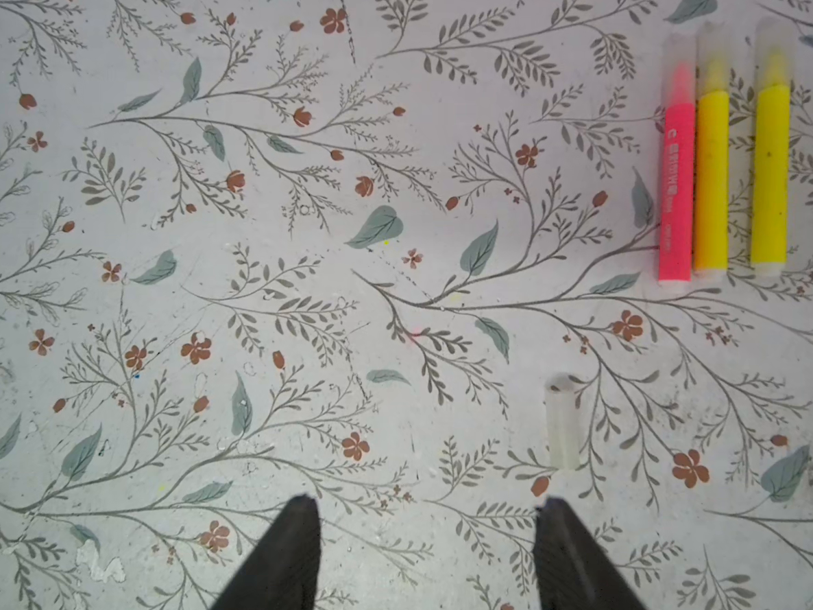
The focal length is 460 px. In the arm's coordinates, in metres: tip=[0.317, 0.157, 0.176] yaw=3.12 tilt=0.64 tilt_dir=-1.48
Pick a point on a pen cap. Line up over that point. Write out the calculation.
Pen cap: pixel (681, 51)
Spot straight below the gripper: (447, 410)
Error right in the picture ≈ 0.141 m
Error up in the picture ≈ 0.192 m
Picture right, in the arm's axes = (cos(yaw), sin(yaw)) = (cos(3.12), sin(3.12)) = (-1.000, 0.022)
Picture up, in the arm's axes = (-sin(yaw), cos(yaw)) = (-0.022, -1.000)
Move = error right · picture right + error up · picture up = 0.141 · (-1.000, 0.022) + 0.192 · (-0.022, -1.000) = (-0.145, -0.189) m
New position = tip + move = (0.317, 0.157) + (-0.145, -0.189) = (0.172, -0.032) m
Length of the move = √((-0.145)² + (-0.189)²) = 0.238 m
Lined up to begin with (within 0.02 m)? 0.238 ≥ 0.02, so no
